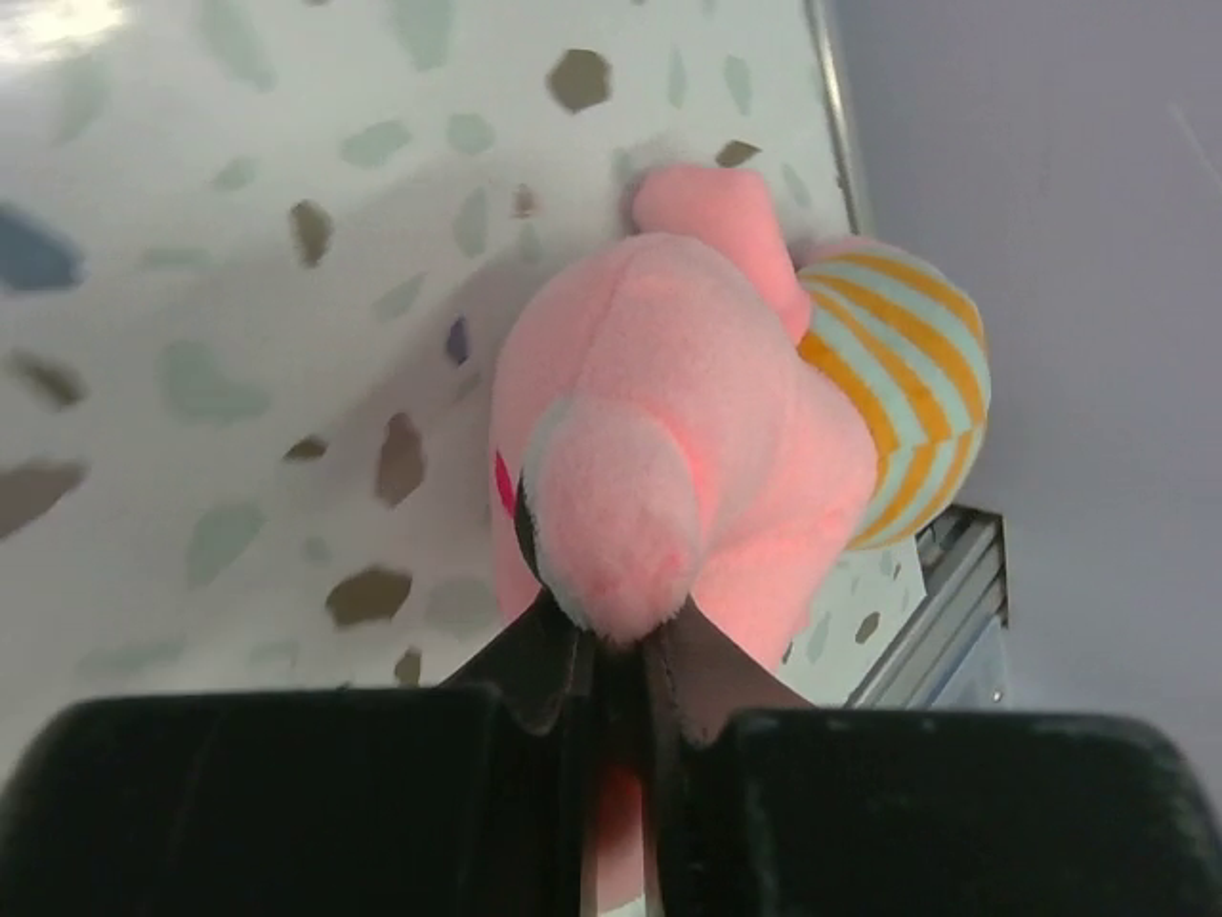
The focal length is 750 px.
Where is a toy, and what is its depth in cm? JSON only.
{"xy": [676, 457], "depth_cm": 11.2}
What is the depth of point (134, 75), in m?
0.127
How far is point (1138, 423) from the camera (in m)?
0.302
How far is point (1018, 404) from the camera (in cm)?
33.7
